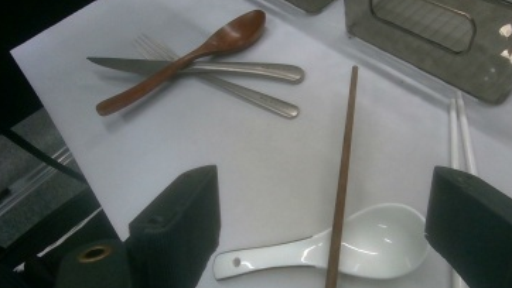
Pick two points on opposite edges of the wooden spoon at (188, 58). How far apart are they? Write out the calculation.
Real size ≈ 17.3 cm
Endpoints: (97, 104), (263, 22)
Apparent size = √((263 − 97)² + (104 − 22)²) = 185 px
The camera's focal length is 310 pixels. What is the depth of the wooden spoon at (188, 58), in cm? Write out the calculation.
Depth = focal length × real size ÷ apparent size = 310 × 17.3 ÷ 185 = 29.0 cm
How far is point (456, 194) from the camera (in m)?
0.084
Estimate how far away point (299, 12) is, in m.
0.318
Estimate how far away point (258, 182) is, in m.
0.231
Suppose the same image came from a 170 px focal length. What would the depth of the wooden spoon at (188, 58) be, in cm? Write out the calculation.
Depth = focal length × real size ÷ apparent size = 170 × 17.3 ÷ 185 = 15.9 cm
